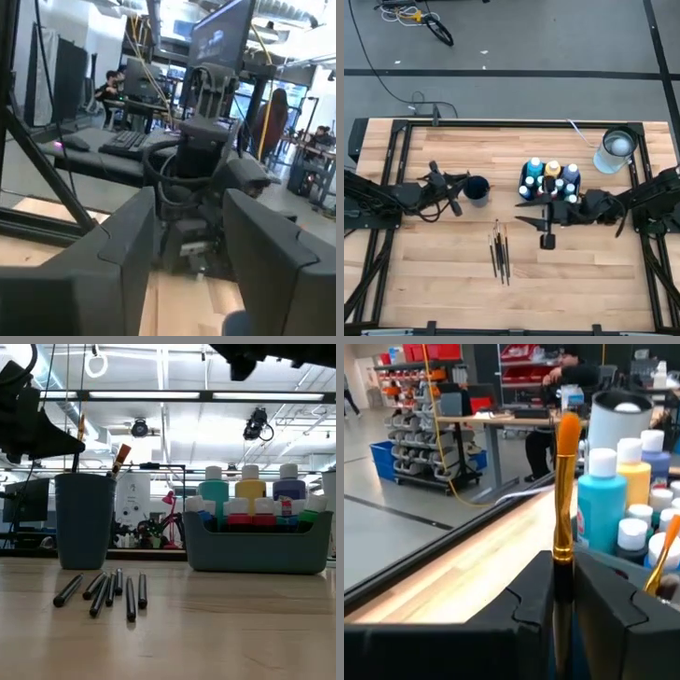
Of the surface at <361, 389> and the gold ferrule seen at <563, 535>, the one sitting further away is the surface at <361, 389>.
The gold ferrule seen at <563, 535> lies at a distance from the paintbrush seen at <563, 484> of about 1.7 centimeters.
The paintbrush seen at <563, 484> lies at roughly 9.6 centimeters from the camera.
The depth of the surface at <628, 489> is 32.3 centimeters.
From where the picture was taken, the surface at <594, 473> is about 29.1 centimeters away.
